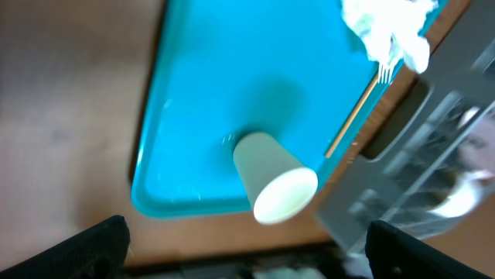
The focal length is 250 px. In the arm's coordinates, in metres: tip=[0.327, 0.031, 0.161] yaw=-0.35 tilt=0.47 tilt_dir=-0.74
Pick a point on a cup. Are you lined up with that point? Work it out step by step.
Cup: at (279, 181)
Where the gripper would land: (166, 75)
Gap right in the picture: about 0.077 m
Gap up in the picture: about -0.090 m
Picture right, in the arm's axes = (cos(yaw), sin(yaw)) = (cos(-0.35), sin(-0.35)) = (0.939, -0.343)
Picture up, in the arm's axes = (-sin(yaw), cos(yaw)) = (0.343, 0.939)
Move = gap right * picture right + gap up * picture up = 0.077 * (0.939, -0.343) + (-0.090) * (0.343, 0.939) = (0.041, -0.111) m
Target = tip + move = (0.327, 0.031) + (0.041, -0.111) = (0.368, -0.080) m
Length of the move = sqrt(0.041^2 + (-0.111)^2) = 0.118 m
Lined up (within 0.02 m)? 0.118 >= 0.02, so no
